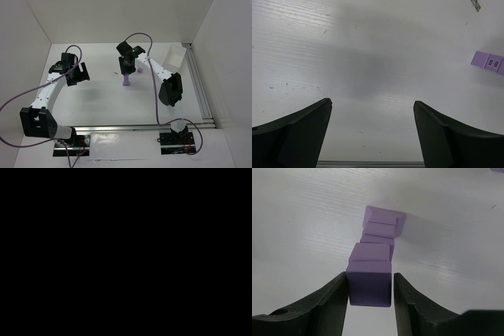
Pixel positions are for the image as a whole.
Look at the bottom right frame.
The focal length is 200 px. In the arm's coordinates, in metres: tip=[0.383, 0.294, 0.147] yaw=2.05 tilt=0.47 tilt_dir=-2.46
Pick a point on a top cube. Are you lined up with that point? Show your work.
Top cube: pixel (369, 283)
Where the gripper would land: (370, 276)
Gap right in the image ≈ 0.003 m
Gap up in the image ≈ 0.003 m
Image right, in the arm's axes = (cos(yaw), sin(yaw)) = (cos(2.05), sin(2.05)) = (-0.461, 0.887)
Image up, in the arm's axes = (-sin(yaw), cos(yaw)) = (-0.887, -0.461)
Move = gap right × image right + gap up × image up = 0.003 × (-0.461, 0.887) + 0.003 × (-0.887, -0.461) = (-0.004, 0.001) m
Goal = tip + move = (0.383, 0.294) + (-0.004, 0.001) = (0.379, 0.295) m
Distance to move = √((-0.004)² + 0.001²) = 0.004 m
Lined up (within 0.02 m)? 0.004 < 0.02, so yes
